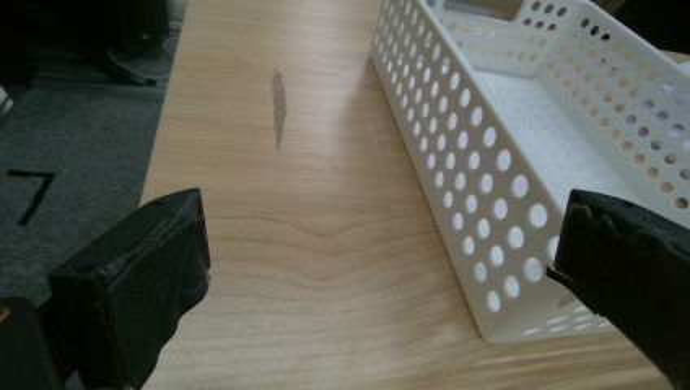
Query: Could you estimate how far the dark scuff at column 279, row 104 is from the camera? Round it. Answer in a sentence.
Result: The estimated depth of the dark scuff at column 279, row 104 from the camera is 25 cm.
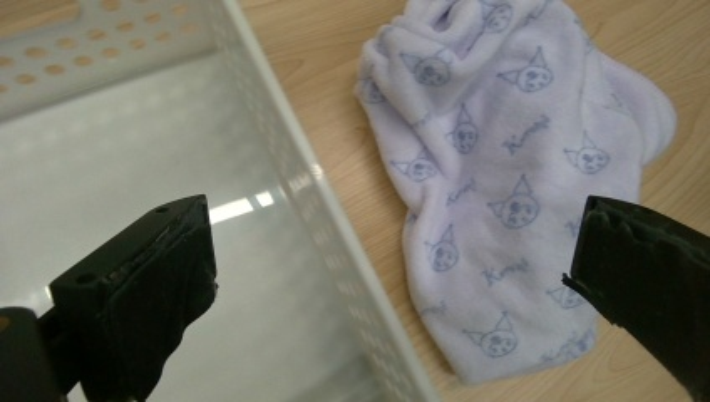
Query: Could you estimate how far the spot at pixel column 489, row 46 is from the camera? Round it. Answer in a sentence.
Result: The estimated depth of the spot at pixel column 489, row 46 from the camera is 20 cm.
